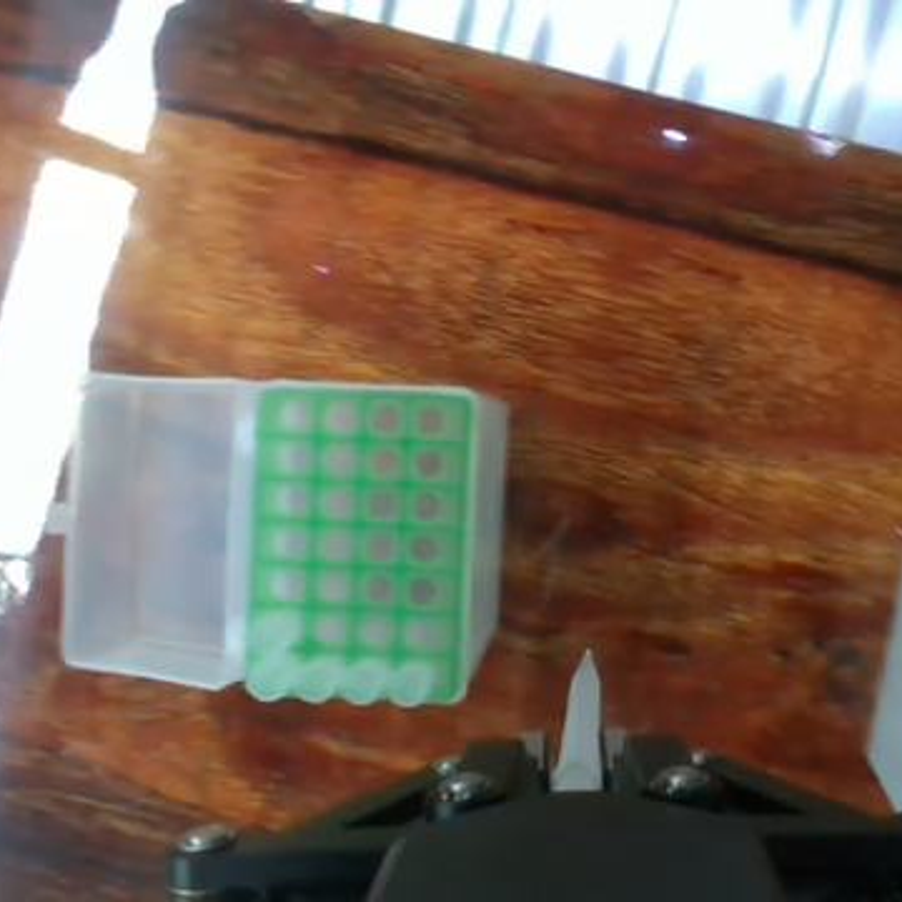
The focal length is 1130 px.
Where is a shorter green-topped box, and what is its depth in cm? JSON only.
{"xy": [289, 549], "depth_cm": 44.5}
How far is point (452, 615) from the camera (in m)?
0.444
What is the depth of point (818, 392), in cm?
57.4
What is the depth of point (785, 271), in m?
0.572
